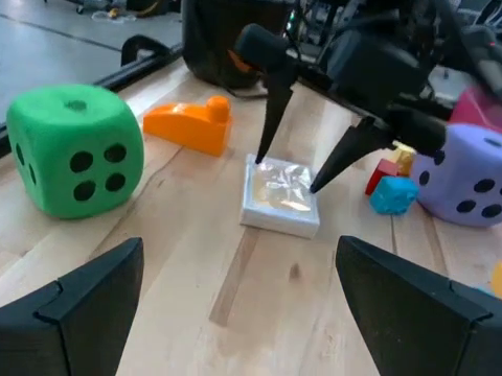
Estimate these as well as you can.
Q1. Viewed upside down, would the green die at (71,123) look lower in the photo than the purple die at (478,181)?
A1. Yes

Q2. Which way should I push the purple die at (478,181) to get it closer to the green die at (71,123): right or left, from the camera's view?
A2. Left

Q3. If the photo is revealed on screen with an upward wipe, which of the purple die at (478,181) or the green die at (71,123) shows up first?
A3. The purple die

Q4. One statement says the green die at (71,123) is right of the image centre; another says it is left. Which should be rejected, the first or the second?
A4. The first

